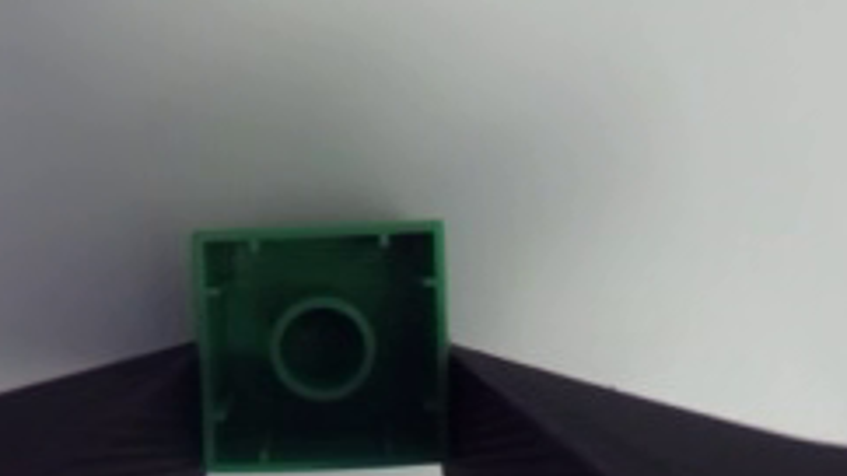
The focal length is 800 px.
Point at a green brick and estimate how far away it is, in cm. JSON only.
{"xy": [316, 295], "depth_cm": 9.8}
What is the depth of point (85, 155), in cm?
12.1
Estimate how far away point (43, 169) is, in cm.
12.0
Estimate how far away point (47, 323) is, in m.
0.12
